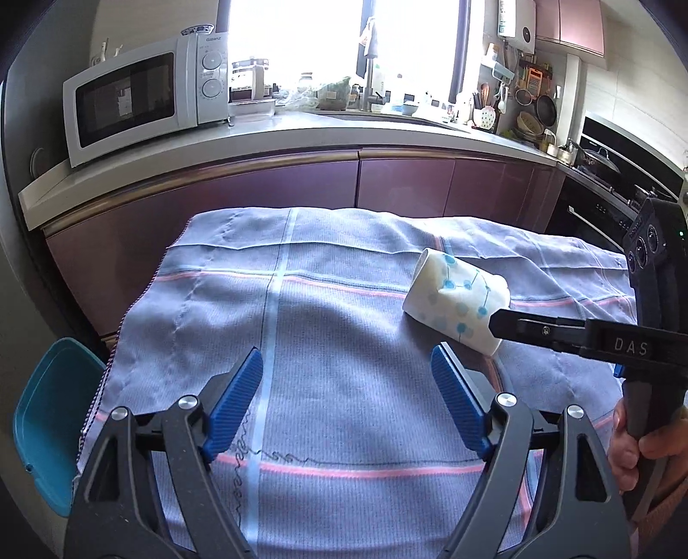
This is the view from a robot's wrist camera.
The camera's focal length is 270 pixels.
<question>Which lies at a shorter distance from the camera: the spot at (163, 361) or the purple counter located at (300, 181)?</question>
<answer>the spot at (163, 361)</answer>
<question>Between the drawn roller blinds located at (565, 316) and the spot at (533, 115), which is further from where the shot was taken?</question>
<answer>not in the image</answer>
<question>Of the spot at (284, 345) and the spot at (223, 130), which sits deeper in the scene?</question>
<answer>the spot at (223, 130)</answer>
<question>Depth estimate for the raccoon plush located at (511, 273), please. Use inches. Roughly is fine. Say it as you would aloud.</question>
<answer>no raccoon plush in this image</answer>
